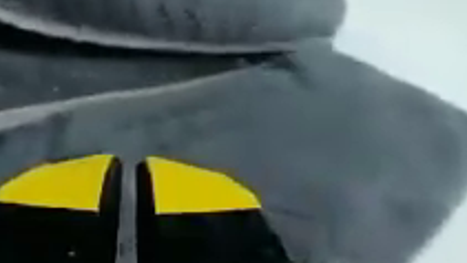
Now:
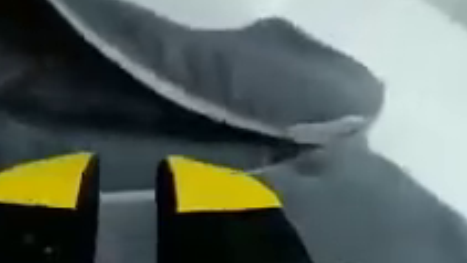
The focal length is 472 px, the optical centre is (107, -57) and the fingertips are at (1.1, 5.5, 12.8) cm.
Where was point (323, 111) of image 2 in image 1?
[288, 23]
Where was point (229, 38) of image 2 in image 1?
out of view
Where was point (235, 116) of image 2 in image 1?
[209, 43]
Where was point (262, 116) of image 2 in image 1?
[233, 37]
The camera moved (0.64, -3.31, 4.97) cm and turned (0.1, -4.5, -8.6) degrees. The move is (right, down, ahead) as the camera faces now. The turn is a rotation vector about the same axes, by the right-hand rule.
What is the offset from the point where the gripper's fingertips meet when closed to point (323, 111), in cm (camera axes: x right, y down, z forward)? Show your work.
In image 1: (288, 23)
Lens distortion: too large to triangulate
Depth by eye ≈ 28.8 cm
Right of the camera ≈ 15.0 cm
Down from the camera ≈ 11.7 cm
Offset = (right, down, depth) - fingertips = (15.0, 11.7, 28.8) - (1.1, 5.5, 12.8) = (13.9, 6.2, 16.0) cm
If I closed now, would that point be between the fingertips? no
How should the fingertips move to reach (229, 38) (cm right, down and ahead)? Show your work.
In image 1: out of view, so can't triangulate
Depth by eye ≈ 35.2 cm
Right of the camera ≈ 9.4 cm
Down from the camera ≈ 7.4 cm
Offset = (right, down, depth) - fingertips = (9.4, 7.4, 35.2) - (1.1, 5.5, 12.8) = (8.3, 1.9, 22.4) cm
If I closed now, would that point be between the fingertips? no
